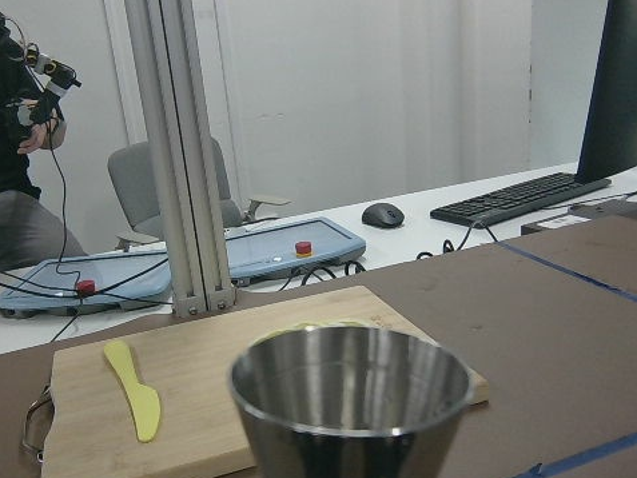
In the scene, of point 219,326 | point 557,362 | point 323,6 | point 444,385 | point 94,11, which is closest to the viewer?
point 444,385

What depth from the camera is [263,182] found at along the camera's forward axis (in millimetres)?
2706

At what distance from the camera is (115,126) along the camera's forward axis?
2.416m

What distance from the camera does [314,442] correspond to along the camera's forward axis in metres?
0.130

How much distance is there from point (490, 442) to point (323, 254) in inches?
26.67

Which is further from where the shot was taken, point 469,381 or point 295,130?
point 295,130

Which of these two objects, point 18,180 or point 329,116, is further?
point 329,116

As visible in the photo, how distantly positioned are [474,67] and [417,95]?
0.364 m

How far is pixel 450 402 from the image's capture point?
0.513 ft

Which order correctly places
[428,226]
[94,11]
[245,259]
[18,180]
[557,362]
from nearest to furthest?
1. [557,362]
2. [245,259]
3. [428,226]
4. [18,180]
5. [94,11]

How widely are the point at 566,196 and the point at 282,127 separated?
152.1 cm

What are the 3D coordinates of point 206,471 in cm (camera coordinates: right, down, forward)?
(-7.6, 15.9, 41.4)

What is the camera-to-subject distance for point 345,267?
1.088m

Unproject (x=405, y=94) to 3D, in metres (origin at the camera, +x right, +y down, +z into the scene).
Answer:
(0.393, -0.658, 2.870)

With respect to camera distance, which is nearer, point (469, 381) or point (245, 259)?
point (469, 381)

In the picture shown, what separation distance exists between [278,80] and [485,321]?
2.164 m

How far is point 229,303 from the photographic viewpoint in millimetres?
685

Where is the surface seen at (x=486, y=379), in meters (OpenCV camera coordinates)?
(0.140, 0.117, 0.517)

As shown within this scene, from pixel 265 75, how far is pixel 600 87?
185.4 cm

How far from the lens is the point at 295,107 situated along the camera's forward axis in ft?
8.805

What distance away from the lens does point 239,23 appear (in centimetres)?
251.1

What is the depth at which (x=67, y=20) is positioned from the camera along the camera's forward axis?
2271 mm

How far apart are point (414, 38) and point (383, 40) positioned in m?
0.144
